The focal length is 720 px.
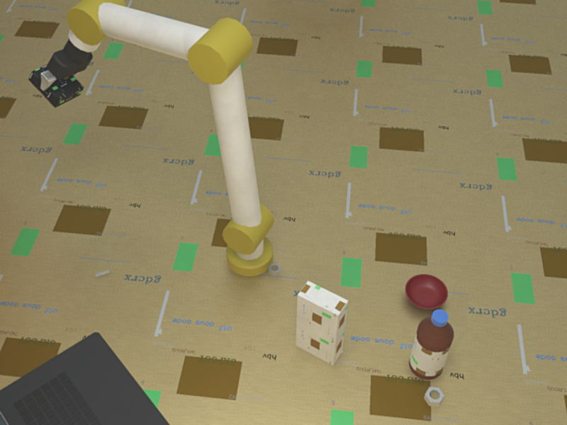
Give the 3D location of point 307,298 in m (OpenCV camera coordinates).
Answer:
(0.045, 0.163, 1.357)

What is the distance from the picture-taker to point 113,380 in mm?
1428

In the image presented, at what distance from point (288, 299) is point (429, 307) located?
0.31 meters

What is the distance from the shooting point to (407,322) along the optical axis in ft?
5.04

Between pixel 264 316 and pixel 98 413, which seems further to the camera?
pixel 264 316

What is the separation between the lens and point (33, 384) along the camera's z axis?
142.0 centimetres

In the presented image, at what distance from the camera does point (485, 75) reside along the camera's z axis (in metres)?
2.12

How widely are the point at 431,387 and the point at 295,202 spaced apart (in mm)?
575

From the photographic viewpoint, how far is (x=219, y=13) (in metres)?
2.33

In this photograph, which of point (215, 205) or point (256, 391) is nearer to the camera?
point (256, 391)

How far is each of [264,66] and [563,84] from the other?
0.88 metres

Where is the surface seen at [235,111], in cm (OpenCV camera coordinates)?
(-8.7, -18.4, 131.0)

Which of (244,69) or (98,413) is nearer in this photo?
(98,413)

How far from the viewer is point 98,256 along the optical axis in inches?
65.11

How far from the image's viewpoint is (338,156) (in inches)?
74.17

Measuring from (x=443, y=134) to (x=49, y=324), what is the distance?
3.653 feet

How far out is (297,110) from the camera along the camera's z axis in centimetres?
200.7
